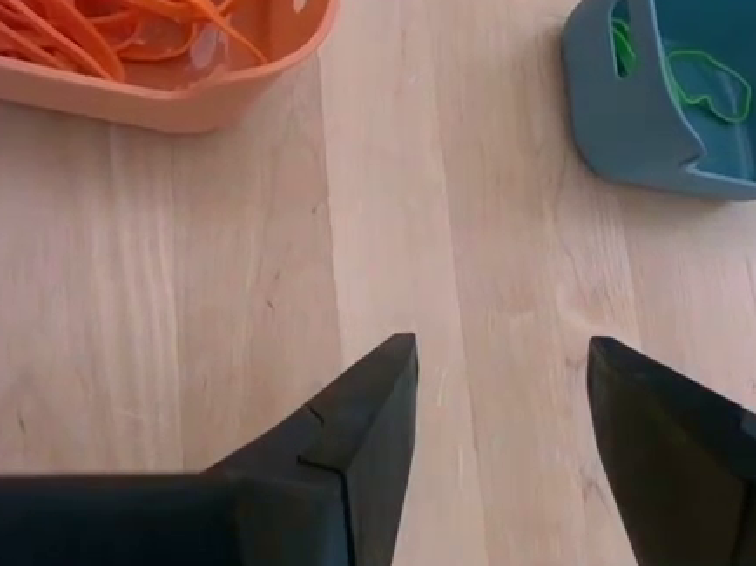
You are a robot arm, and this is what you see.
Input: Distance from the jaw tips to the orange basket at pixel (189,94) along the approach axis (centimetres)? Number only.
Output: 3.7
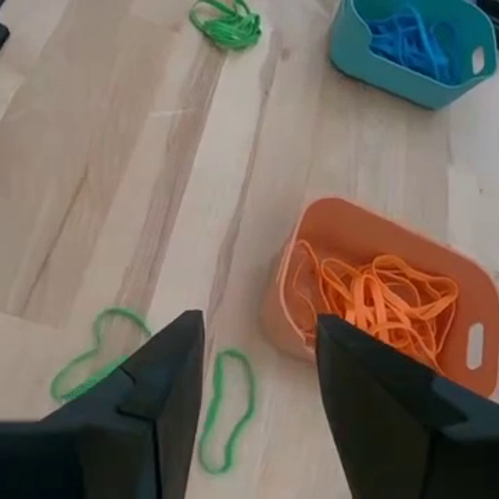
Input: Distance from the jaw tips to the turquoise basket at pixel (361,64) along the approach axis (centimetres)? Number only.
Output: 35.9
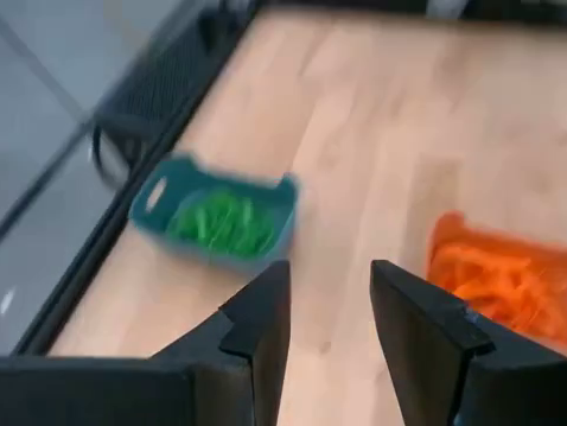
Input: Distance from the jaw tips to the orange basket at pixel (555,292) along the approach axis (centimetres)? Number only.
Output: 18.4
